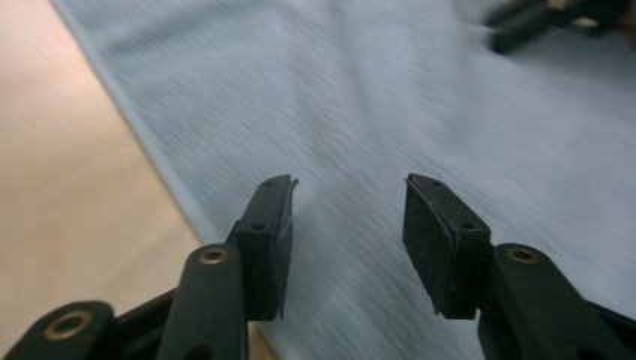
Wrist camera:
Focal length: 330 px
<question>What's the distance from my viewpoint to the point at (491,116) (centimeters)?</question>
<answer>The point at (491,116) lies at roughly 19.9 cm from the camera.</answer>
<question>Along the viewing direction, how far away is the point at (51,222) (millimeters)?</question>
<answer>The distance between the lens and the point at (51,222) is 117 mm.</answer>
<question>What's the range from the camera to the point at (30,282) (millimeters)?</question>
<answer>Along the camera's viewing axis, the point at (30,282) is 106 mm out.</answer>
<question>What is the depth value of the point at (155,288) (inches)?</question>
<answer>The distance between the lens and the point at (155,288) is 4.5 in.</answer>
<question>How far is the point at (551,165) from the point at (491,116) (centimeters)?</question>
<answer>The real-world distance between the point at (551,165) and the point at (491,116) is approximately 4.4 cm.</answer>
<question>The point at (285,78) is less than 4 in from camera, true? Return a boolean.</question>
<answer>false</answer>
